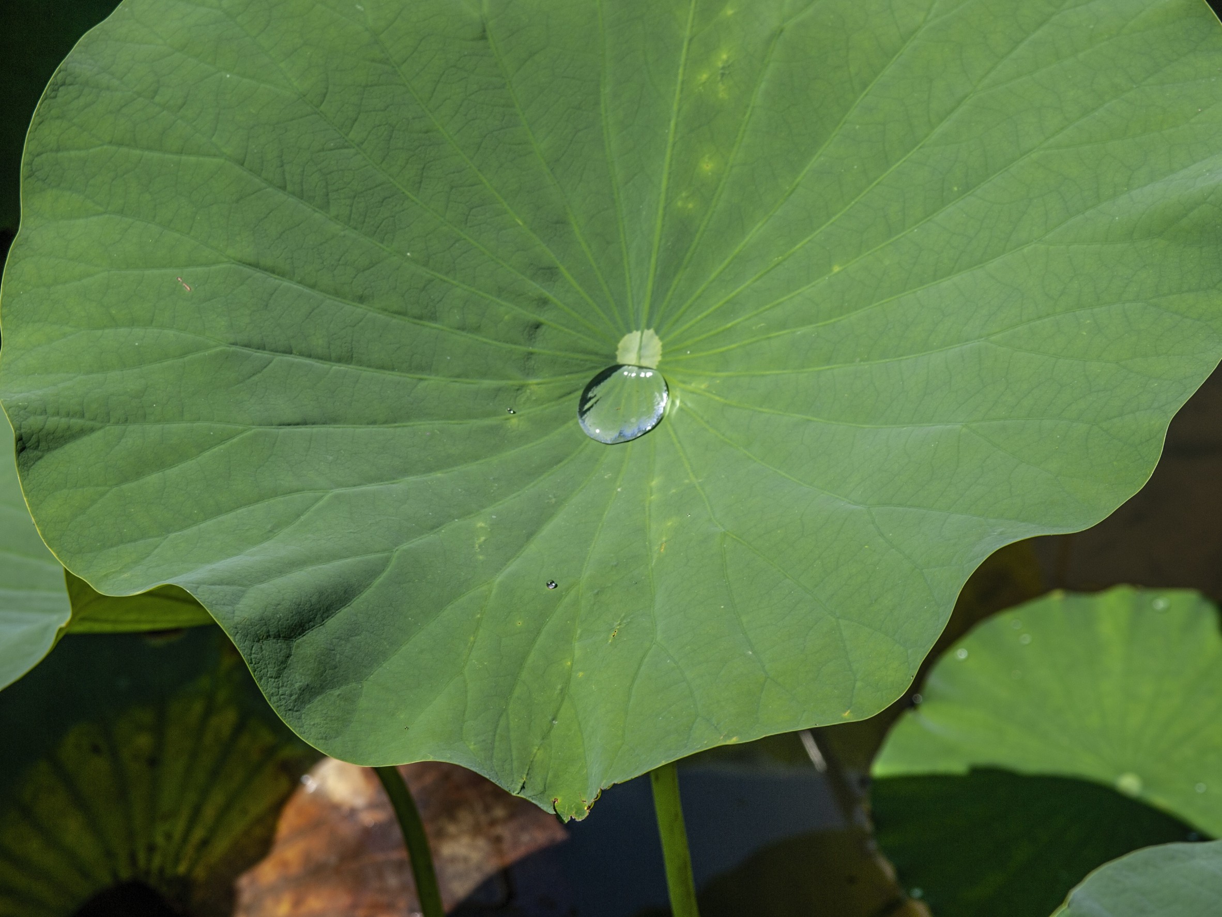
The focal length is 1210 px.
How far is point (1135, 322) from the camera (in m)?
0.351
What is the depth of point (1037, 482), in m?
0.346
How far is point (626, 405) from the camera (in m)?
0.384
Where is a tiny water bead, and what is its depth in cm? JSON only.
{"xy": [622, 404], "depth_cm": 38.4}
